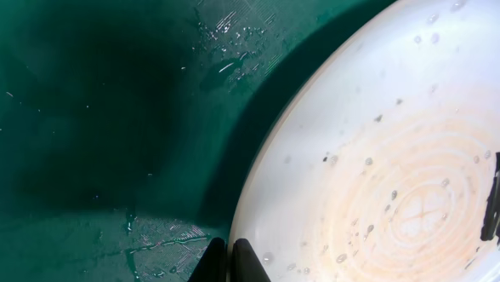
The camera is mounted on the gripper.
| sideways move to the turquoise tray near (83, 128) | left by 4.4cm |
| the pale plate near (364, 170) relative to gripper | right by 5.4cm, up by 1.9cm and forward by 2.4cm |
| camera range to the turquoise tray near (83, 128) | 8.5cm |
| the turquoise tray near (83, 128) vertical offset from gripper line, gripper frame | up by 4.2cm |
